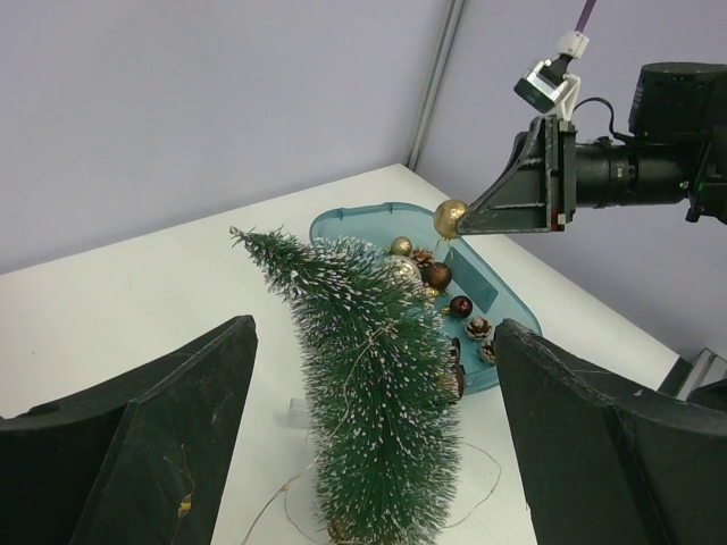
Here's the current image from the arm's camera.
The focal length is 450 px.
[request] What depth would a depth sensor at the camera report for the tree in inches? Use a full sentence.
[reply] From where the picture was taken, the tree is about 9.0 inches away.
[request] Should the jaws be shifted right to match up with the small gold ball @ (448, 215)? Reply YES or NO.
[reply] YES
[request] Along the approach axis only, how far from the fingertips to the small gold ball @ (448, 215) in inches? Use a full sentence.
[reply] The along-axis distance from the fingertips to the small gold ball @ (448, 215) works out to 8.6 inches.
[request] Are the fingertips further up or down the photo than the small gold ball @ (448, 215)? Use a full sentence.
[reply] The fingertips are further down in the photo.
